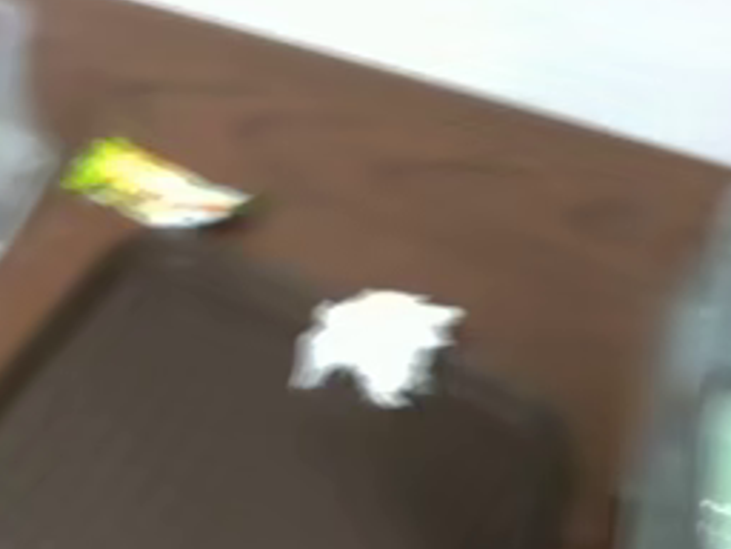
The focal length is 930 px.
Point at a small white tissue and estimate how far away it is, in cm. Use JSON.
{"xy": [378, 333], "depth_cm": 51.4}
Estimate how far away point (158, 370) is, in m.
0.54
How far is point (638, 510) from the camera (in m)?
0.45
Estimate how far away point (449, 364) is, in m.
0.54
